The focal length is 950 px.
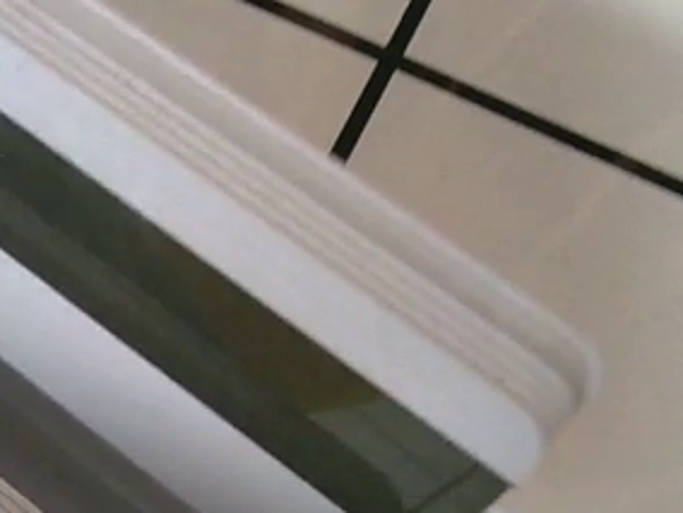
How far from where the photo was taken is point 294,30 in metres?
0.205

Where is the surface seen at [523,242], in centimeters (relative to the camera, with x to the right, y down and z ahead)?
(3.5, -0.2, 19.5)

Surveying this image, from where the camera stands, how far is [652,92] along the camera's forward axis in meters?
0.211

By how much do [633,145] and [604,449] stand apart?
6.3 centimetres

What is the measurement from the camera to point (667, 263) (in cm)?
19.7

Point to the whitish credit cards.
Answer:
(143, 285)

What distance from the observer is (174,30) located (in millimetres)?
202

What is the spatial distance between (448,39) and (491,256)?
48 mm

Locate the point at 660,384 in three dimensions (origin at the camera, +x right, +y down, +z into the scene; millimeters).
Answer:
(59, 24, 188)

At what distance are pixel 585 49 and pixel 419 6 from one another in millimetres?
35

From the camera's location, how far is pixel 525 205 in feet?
0.648

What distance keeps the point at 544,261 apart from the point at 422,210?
0.026 metres

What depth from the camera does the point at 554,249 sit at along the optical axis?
195mm

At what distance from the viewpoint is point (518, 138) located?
0.203m

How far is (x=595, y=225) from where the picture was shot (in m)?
0.198
